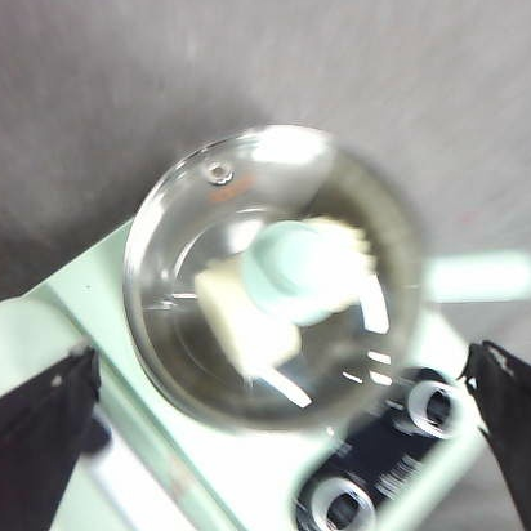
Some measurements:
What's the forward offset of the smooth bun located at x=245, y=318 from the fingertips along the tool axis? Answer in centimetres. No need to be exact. 15 centimetres
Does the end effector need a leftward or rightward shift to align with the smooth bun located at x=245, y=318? Left
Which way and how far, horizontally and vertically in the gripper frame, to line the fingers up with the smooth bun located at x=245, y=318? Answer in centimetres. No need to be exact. Left: 2 centimetres, down: 8 centimetres
